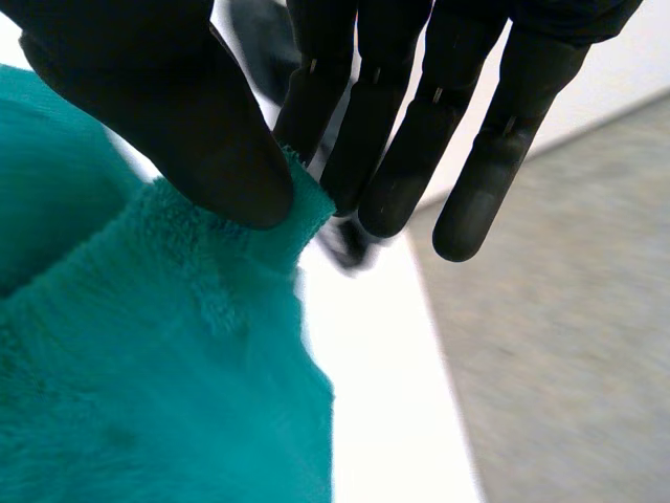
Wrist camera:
Tell me how far into the scene point (428, 402) sits, measured from the camera. Give it in cm. Roughly is fine. Its depth is about 51cm.
Tell me how far into the scene point (454, 413) sits, measured from the camera. Give it in cm. Roughly is fine. Its depth is about 61cm.
Tell me how far into the scene point (520, 177) sits, measured from the camera. Give it in cm. Roughly is fine. Its depth is about 80cm.
Tell me how far into the scene point (665, 202) sits, measured from the camera. Give it in cm. Roughly is fine. Its depth is about 64cm.
